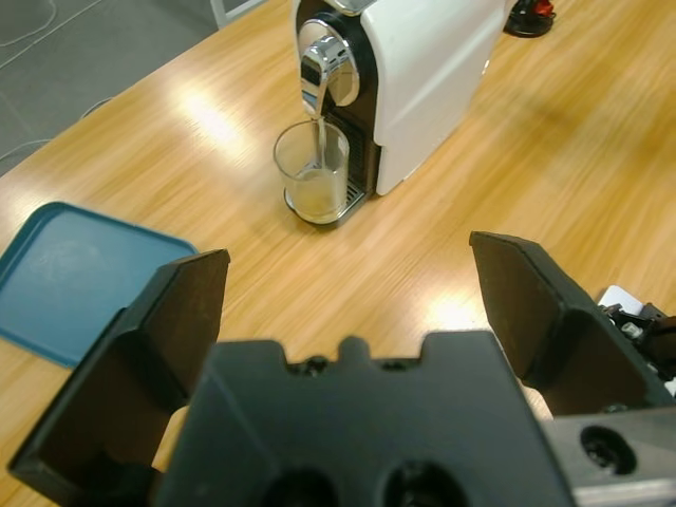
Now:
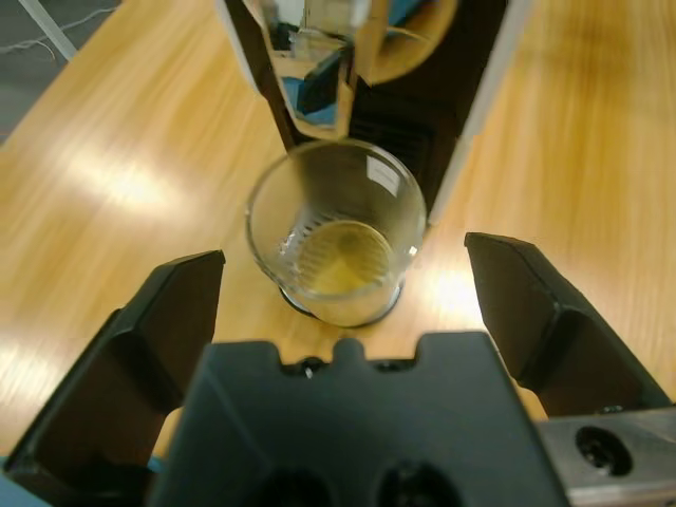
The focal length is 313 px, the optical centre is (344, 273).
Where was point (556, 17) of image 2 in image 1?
[527, 107]
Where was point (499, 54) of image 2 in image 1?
[378, 110]
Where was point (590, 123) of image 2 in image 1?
[504, 177]
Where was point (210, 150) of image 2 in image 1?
[280, 113]
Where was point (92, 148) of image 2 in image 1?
[216, 87]
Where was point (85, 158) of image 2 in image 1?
[210, 91]
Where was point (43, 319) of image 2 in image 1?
[158, 166]
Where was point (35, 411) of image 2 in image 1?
[138, 208]
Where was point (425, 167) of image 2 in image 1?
[363, 152]
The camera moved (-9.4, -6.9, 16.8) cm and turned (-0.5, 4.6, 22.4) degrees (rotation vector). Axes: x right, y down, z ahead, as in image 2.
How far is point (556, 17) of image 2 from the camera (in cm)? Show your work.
In image 1: (527, 107)
Lens distortion: too large to triangulate
Depth ~ 30.7 cm
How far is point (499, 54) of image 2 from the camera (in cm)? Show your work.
In image 1: (378, 110)
Lens distortion: small
With the camera's turn undone = (378, 110) rotated by (0.5, -4.6, -22.4) degrees = (288, 110)
Disparity in x = 288 - 499 = -211 px
Pixels from centre = 288 - 344 = -56 px
Depth = (focal length * move right - pixels from centre * move ahead) / disparity = (313 * (-9.4) - (-56) * 16.8) / (-211) = (-2942.2 - (-940.8)) / (-211) = -2001.4 / (-211) = 9.5 cm
